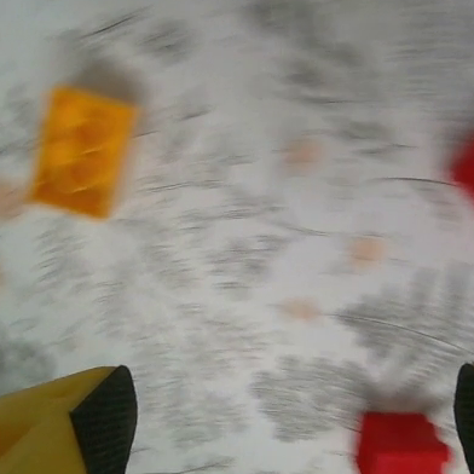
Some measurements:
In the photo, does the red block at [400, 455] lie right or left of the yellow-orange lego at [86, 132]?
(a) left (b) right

b

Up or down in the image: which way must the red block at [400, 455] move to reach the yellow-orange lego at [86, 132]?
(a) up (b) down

a

